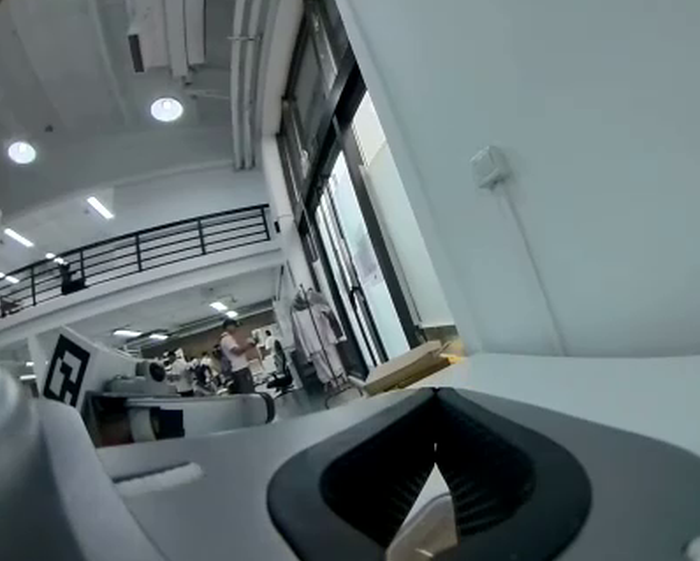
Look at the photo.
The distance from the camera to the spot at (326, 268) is 3.619 m.
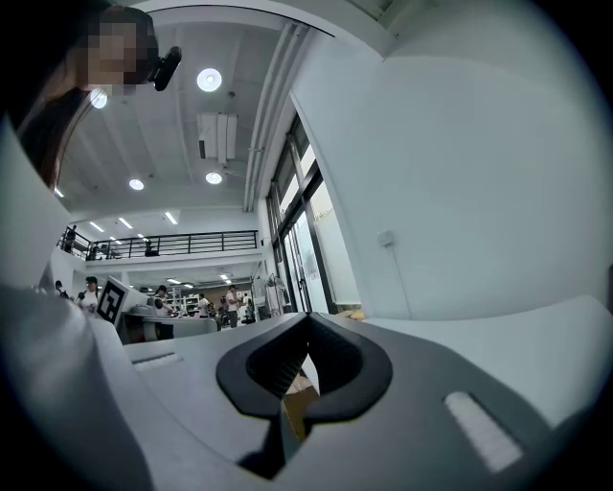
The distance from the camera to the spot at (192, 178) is 4.509 m.
